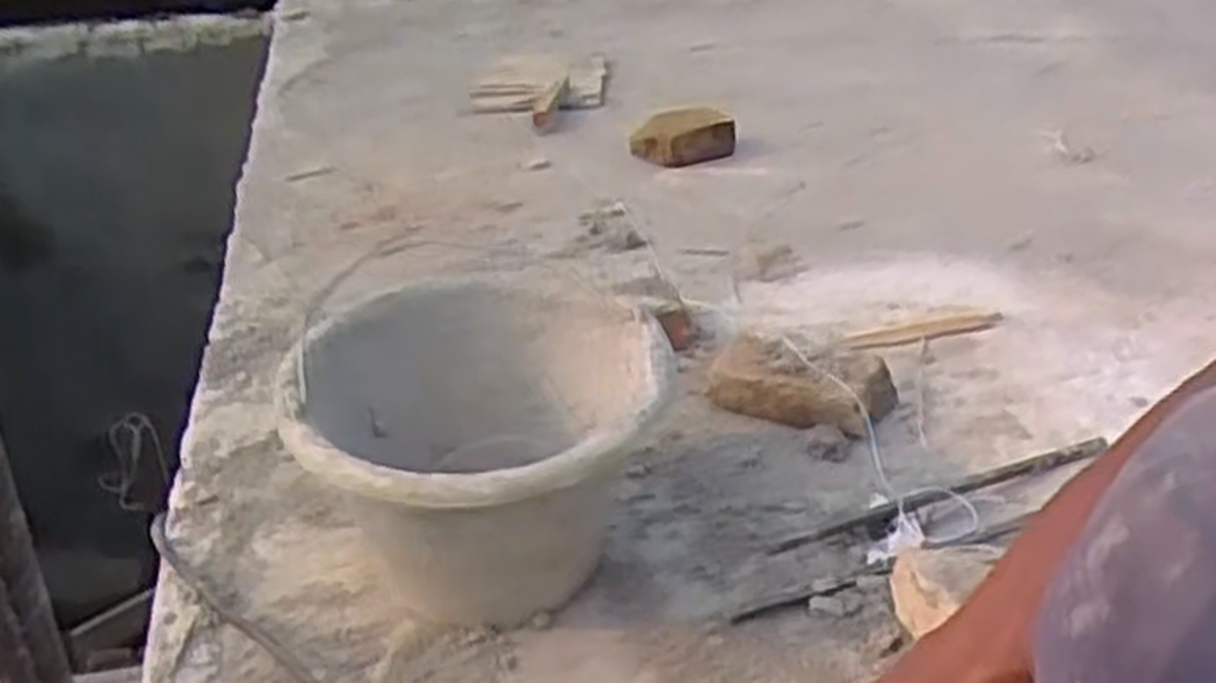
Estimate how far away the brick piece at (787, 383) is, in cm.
102.5
